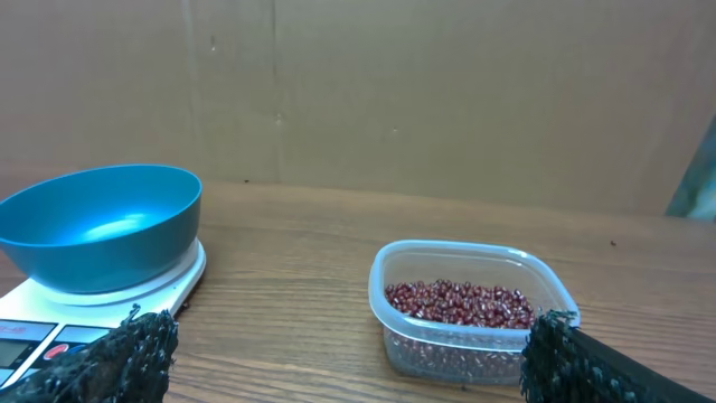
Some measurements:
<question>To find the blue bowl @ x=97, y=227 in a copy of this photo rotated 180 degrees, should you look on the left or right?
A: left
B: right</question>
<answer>B</answer>
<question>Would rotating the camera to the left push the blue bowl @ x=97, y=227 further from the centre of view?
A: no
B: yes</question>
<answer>A</answer>
